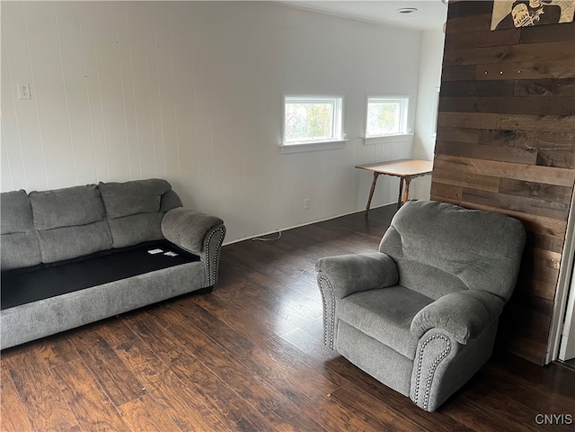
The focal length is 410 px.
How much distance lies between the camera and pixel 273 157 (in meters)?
4.53

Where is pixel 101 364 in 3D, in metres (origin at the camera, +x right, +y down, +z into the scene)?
(-1.08, 0.86, 2.38)

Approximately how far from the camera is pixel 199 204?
4055 millimetres

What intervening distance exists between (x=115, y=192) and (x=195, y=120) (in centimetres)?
104

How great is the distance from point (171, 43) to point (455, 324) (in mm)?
3169

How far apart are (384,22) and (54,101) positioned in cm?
392

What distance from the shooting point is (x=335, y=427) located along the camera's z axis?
1920 mm

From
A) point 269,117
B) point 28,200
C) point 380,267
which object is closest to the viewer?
point 380,267

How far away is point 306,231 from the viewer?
480 cm

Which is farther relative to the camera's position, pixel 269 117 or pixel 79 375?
pixel 269 117

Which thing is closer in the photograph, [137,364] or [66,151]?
[137,364]

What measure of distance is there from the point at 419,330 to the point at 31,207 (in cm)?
270

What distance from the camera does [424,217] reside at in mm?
2461

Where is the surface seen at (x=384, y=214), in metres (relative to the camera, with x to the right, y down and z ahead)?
(1.32, -0.02, 5.54)

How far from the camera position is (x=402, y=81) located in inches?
226

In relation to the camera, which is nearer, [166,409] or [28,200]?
[166,409]

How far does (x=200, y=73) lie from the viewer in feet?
12.4

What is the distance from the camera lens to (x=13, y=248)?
2.78 m

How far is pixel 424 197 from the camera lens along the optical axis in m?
6.27

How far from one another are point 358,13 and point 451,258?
3.45 meters

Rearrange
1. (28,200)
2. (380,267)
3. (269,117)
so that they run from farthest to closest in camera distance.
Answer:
1. (269,117)
2. (28,200)
3. (380,267)

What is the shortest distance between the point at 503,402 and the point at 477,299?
57cm

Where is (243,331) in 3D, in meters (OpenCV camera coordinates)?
(-0.29, 0.77, 2.73)
